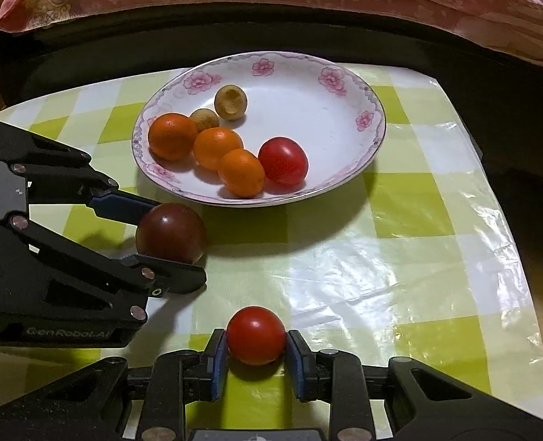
What is the direct line distance between the small red tomato at column 255, row 335 and the plate at column 366, row 120? Tell me briefly.

Best guess: 0.175 metres.

How far apart, point to point, are the plum at column 171, row 233 and the green-and-white checked plastic cloth at column 393, row 255? Tell me briefly.

Somewhere around 0.130 metres.

As seen in the photo, which lies farther from the camera: the plate at column 366, row 120 or the spot at column 294, row 35? Answer in a sentence.

The spot at column 294, row 35 is the farther one.

how far the spot at column 352, row 345 from the spot at column 398, row 38
Tell me briefly.

Approximately 0.294 metres.

In terms of depth, which comes first from the camera: the small red tomato at column 255, row 335 or the spot at column 159, row 404? Answer in a sentence.

The nearer one is the spot at column 159, row 404.

Give me the depth of the green-and-white checked plastic cloth at column 393, row 255. Answer in a sentence.

It's 0.193 metres away.

Next: depth of the spot at column 352, row 345 minus depth of the spot at column 345, row 356. Tell me briefly.

Something like 0.067 metres.

